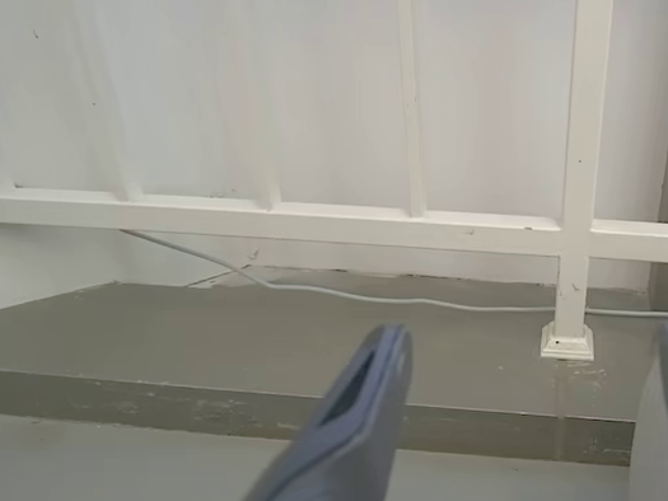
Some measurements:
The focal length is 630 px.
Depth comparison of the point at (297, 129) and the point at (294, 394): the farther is the point at (297, 129).
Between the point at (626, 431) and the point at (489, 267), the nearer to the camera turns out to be the point at (626, 431).
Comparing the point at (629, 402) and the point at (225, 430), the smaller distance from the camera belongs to the point at (629, 402).
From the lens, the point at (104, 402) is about 88.5 cm away.
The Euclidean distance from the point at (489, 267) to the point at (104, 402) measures 57.2 cm.
